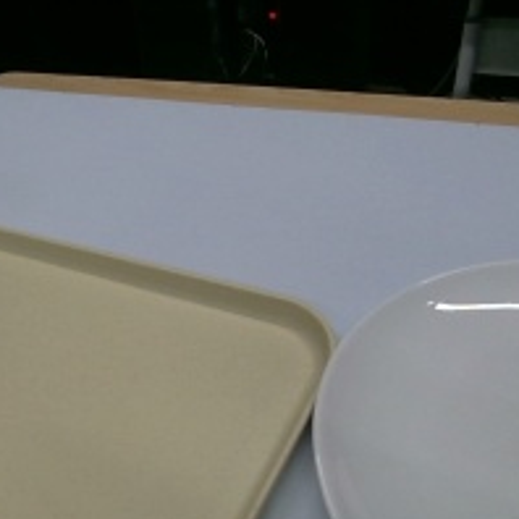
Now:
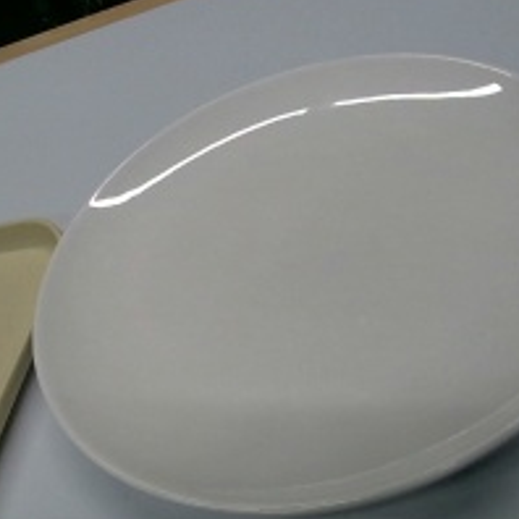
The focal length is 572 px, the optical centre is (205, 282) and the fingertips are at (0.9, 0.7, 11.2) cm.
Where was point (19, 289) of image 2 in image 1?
[261, 360]
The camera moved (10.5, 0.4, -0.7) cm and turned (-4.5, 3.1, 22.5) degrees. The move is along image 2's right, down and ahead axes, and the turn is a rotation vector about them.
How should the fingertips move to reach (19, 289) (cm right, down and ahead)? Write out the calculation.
In image 1: (261, 360)
Lens distortion: small
With the camera's turn undone = (261, 360) rotated by (4.5, -3.1, -22.5) degrees = (247, 294)
Shift in x = 247 - 19 = 228 px
Pixels from centre = 247 - 205 = 42 px
Depth = (focal length · move right - pixels from centre · move ahead) / shift = (572 · 10.5 - 42 · (-0.7)) / 228 = (6006 - (-29.4)) / 228 = 6035.4 / 228 = 26.5 cm
Right of the camera = (x - centre x) · depth / focal length = (19 - 205) · 26.5 / 572 = -8.6 cm
Down from the camera = (y - centre y) · depth / focal length = (289 - 282) · 26.5 / 572 = 0.3 cm
From the fingertips = (right, down, depth) - fingertips = (-8.6, 0.3, 26.5) - (0.9, 0.7, 11.2) = (-9.5, -0.4, 15.3) cm
Would closing now pinch that exact spot? no
